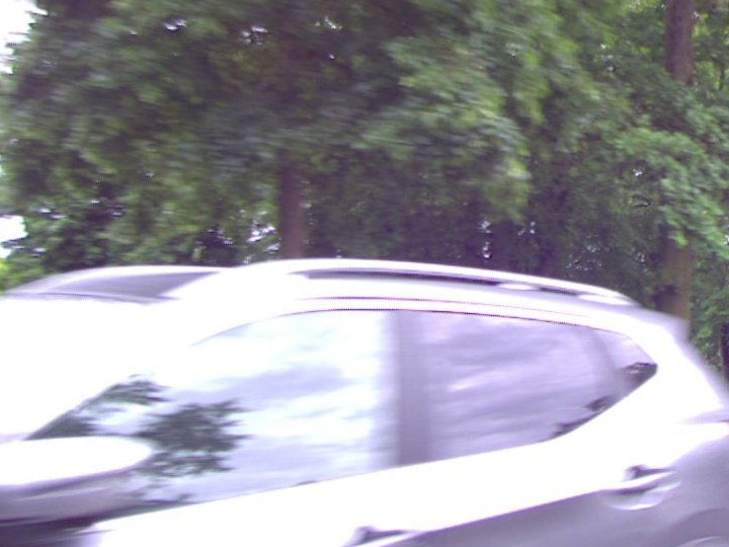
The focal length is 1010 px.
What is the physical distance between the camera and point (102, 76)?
7.70 m

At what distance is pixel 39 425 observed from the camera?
2.09 meters

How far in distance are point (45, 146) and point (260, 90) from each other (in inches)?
91.5

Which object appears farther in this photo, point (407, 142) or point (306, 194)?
point (306, 194)

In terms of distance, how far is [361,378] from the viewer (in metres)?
2.49

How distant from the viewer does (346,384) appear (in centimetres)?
247

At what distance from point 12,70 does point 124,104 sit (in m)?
1.23

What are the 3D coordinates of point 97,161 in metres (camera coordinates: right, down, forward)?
(-2.46, -1.00, 10.10)

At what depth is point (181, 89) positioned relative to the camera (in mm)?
7996

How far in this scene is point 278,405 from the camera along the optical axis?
2333mm

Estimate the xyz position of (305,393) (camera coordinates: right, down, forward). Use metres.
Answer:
(-0.13, 0.27, 2.37)

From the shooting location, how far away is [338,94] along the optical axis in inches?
284

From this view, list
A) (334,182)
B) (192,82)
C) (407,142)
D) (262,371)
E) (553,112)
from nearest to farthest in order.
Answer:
(262,371) < (407,142) < (192,82) < (553,112) < (334,182)

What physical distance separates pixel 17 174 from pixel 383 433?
5.74 m

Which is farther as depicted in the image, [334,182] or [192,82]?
[334,182]

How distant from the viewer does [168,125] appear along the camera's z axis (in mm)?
9679

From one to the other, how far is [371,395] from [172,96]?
6.85m

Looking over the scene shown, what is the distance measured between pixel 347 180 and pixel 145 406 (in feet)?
31.8

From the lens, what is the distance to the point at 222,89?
833 centimetres

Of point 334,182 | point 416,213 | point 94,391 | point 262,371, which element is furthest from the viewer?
point 416,213

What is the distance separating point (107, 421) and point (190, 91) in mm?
6367

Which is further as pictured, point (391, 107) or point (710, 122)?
point (710, 122)

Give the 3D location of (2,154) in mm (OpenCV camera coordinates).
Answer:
(-2839, -897, 8704)
